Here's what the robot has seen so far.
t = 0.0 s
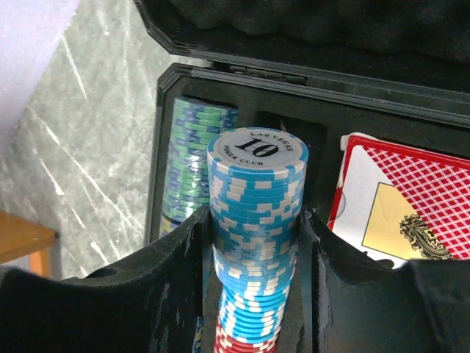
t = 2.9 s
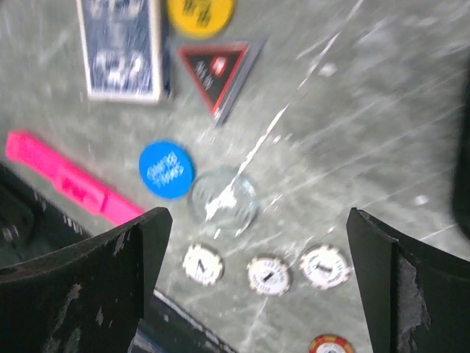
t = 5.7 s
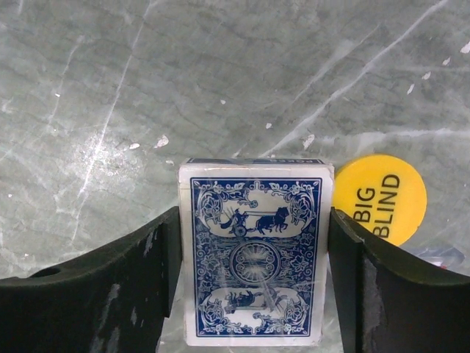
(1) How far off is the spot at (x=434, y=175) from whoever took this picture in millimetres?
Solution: 146
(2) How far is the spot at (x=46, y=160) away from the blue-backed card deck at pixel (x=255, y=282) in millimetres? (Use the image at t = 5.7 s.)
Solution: 110
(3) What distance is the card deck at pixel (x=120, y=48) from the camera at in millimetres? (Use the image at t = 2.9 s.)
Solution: 240
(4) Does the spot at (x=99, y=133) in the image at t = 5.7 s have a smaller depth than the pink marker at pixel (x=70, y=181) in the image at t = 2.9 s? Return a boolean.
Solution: true
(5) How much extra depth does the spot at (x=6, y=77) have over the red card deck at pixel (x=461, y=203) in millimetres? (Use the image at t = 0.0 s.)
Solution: 211
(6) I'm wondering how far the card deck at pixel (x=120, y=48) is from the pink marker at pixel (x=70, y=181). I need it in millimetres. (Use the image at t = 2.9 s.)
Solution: 133
